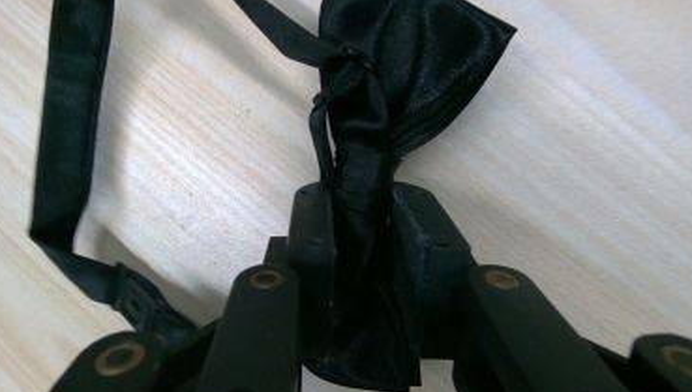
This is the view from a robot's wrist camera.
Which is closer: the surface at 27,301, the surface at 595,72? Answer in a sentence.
Looking at the surface at 27,301 and the surface at 595,72, the camera sits closer to the surface at 595,72.
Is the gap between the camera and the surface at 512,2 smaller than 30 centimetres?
Yes
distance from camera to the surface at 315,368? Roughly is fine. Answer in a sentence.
Seen from the camera, the surface at 315,368 lies at a depth of 9 centimetres.
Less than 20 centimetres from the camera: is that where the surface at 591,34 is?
Yes
